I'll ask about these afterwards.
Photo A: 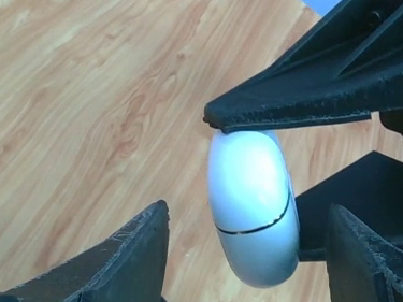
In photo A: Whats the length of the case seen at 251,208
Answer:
approx. 44 mm
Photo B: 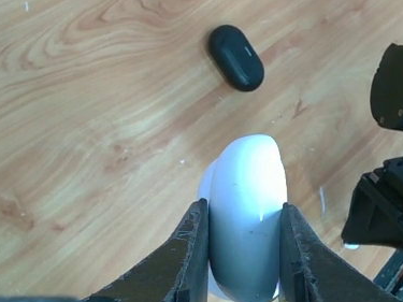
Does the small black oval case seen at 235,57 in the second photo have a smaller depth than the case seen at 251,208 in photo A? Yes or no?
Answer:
no
